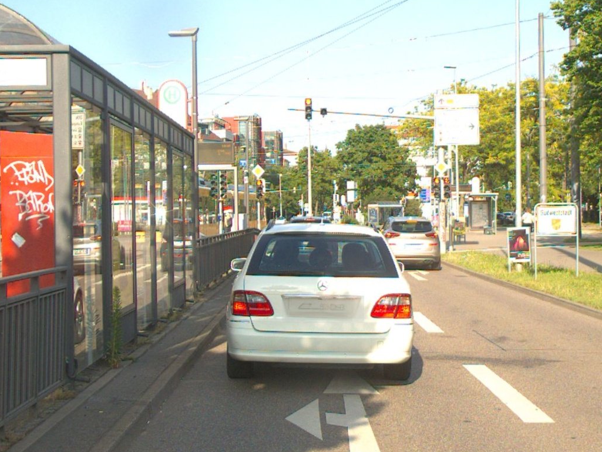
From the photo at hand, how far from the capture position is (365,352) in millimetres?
8094

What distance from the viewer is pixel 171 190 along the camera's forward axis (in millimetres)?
12898

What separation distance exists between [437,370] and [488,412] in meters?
2.23

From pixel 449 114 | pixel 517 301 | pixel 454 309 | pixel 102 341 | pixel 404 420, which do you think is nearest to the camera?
pixel 404 420

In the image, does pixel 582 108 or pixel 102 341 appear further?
pixel 582 108

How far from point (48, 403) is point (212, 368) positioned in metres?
3.01

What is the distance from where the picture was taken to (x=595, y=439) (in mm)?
6731

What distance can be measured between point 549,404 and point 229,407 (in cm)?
271

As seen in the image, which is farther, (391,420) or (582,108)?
(582,108)

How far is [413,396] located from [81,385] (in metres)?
2.88

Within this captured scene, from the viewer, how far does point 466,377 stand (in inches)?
372

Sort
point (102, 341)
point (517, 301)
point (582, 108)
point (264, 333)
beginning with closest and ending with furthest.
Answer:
1. point (264, 333)
2. point (102, 341)
3. point (517, 301)
4. point (582, 108)

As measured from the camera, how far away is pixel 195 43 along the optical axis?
57.1 feet

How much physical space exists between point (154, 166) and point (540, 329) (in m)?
6.03

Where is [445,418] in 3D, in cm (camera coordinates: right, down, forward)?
(115, 146, 752)

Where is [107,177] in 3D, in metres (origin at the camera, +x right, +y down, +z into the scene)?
(-1.77, -0.43, 8.75)

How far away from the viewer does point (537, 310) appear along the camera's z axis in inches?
650

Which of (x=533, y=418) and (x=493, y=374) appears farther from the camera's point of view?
(x=493, y=374)

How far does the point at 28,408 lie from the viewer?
6.29 meters

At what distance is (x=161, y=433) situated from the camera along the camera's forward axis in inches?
271

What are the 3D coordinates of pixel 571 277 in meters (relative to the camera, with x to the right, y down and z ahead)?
(6.17, 1.11, 21.49)

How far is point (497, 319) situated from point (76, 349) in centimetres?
899

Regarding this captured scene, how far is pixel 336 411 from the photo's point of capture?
7712 millimetres
